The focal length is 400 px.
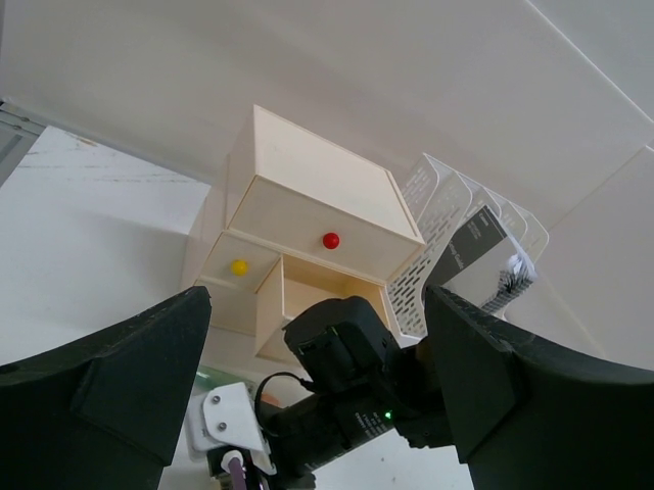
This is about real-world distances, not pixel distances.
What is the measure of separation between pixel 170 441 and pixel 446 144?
0.801 meters

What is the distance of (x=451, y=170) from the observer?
2.355ft

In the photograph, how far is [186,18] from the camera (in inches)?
23.35

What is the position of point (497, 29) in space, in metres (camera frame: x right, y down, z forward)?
(0.285, -0.378, 0.674)

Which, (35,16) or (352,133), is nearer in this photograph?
(35,16)

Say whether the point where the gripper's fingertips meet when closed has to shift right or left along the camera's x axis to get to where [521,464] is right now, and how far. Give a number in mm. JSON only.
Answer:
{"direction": "right", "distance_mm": 43}

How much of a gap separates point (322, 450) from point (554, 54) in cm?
77.4

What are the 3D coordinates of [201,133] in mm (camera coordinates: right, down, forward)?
(-230, -211, 715)

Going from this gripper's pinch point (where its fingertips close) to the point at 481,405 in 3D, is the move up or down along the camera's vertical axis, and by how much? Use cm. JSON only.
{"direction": "down", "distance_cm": 2.1}

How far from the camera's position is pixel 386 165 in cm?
82.5

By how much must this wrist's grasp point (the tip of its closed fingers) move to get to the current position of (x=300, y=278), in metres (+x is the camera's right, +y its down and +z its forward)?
(-0.031, 0.019, 0.365)

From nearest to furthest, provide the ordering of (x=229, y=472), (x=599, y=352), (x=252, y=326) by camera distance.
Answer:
(x=229, y=472), (x=252, y=326), (x=599, y=352)

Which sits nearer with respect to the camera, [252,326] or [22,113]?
[252,326]

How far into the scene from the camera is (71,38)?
588 millimetres

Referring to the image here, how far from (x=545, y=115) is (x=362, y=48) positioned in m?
0.412

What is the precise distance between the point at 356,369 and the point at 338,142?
1.815 ft

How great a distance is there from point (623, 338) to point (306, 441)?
81.0 cm

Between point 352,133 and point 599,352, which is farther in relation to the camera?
point 599,352

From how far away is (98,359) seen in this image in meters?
0.080

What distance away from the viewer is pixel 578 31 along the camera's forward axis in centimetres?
70.2

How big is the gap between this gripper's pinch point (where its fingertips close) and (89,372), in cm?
8.4

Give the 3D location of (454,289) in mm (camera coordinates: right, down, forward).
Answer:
(219, 68, 705)

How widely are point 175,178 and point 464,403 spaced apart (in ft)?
2.311

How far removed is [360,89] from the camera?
0.708 meters

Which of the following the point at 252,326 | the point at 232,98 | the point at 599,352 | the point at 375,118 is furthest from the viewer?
the point at 599,352

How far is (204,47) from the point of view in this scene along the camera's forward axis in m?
0.623

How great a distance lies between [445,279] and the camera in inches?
28.84
